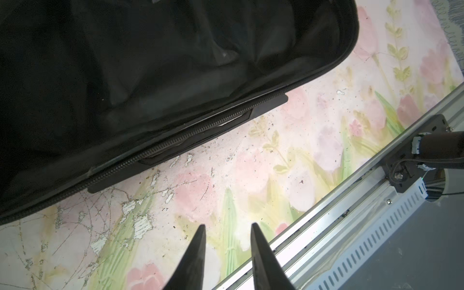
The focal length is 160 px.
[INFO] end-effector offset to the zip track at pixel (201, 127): 2.4 cm to the left, then 3.5 cm up, then 6.7 cm forward.
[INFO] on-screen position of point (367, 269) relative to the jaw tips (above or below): Below.
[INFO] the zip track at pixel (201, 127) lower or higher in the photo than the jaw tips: Higher.
